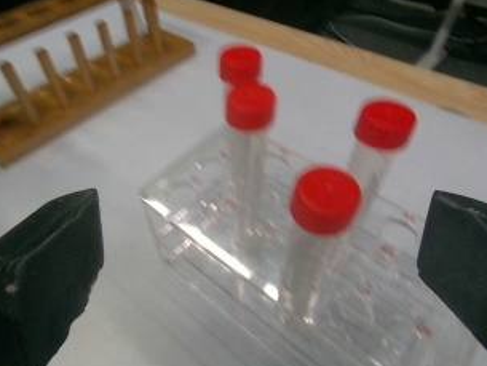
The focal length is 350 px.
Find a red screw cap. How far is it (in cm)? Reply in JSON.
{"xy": [328, 194], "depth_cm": 10.5}
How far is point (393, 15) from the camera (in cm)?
178.3
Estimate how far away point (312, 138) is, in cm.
30.9
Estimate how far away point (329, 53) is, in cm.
43.8
